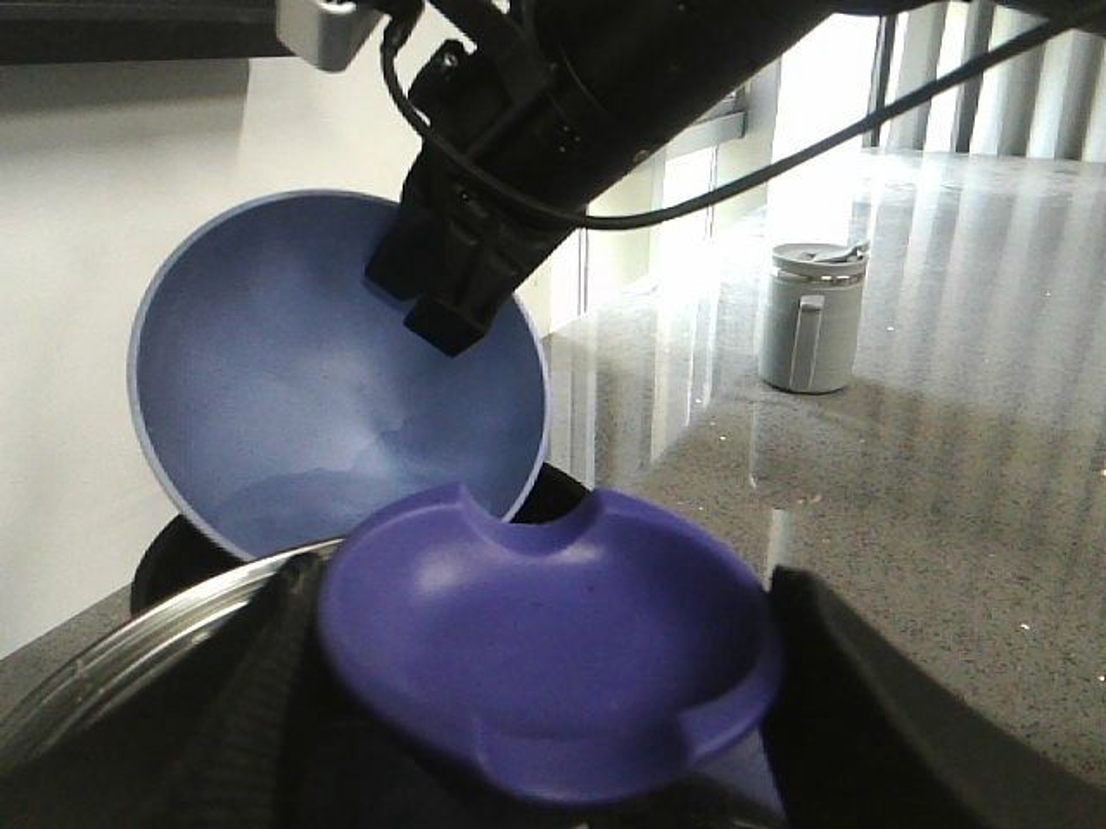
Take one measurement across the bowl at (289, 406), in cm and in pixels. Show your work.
Physical size: about 14.3 cm
Opposite edges: (130, 398), (534, 333)
Size in the image = sqrt((534 - 130)^2 + (398 - 333)^2) = 409 px
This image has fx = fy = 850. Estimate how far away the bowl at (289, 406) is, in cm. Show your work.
Depth = focal length * physical size / size in the image = 850 * 14.3 / 409 = 29.7 cm
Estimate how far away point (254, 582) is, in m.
0.172
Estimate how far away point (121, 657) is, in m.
0.149
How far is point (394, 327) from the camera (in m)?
0.344
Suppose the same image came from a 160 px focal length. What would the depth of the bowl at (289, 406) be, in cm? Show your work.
Depth = focal length * physical size / size in the image = 160 * 14.3 / 409 = 5.6 cm
